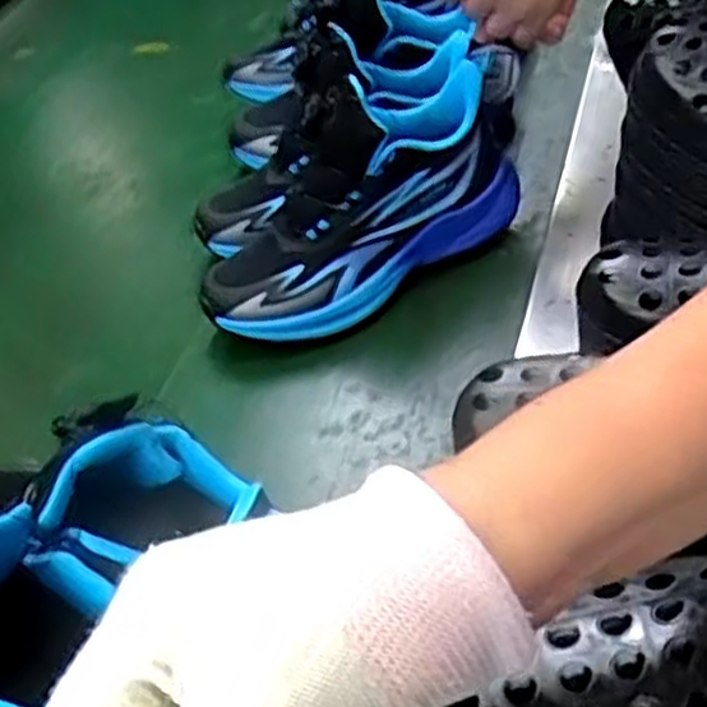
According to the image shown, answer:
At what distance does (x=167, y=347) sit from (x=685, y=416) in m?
0.53

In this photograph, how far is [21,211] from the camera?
1.14 metres

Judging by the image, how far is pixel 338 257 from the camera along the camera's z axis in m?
0.67

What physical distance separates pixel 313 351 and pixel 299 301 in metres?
0.05

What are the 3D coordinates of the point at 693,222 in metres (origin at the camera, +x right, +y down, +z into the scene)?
(0.193, -0.074, 0.536)

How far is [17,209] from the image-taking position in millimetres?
1143

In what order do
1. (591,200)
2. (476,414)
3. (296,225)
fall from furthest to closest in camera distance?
(591,200)
(296,225)
(476,414)

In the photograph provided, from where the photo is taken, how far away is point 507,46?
69.7 centimetres

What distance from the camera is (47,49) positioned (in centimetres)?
118.1

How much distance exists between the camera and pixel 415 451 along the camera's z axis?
0.59 meters

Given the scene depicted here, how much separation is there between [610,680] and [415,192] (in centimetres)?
43.9

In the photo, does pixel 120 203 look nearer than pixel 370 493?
No

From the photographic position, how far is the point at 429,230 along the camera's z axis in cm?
67.3

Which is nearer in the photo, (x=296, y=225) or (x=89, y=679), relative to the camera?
(x=89, y=679)

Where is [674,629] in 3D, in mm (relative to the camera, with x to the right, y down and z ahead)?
(93, 80, 278)

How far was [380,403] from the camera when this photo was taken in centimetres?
62.4

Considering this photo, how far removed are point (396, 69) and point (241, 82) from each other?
199 millimetres

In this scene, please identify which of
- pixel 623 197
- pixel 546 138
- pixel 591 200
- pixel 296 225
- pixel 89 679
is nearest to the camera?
pixel 89 679

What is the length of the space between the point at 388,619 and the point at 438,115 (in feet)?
1.74

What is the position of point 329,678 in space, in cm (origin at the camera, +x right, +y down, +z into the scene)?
(-0.5, 6.5, 19.5)

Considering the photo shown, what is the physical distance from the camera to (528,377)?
17.05 inches

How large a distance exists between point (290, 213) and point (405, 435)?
17.8cm

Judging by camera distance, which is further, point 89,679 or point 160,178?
point 160,178
